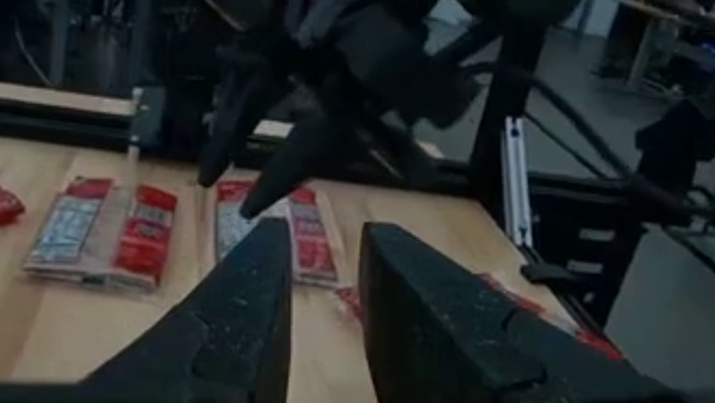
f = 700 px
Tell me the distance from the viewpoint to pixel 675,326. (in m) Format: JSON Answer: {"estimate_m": 2.626}
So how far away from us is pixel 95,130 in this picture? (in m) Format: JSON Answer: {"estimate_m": 0.766}
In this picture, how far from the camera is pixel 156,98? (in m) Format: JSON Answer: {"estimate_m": 0.815}
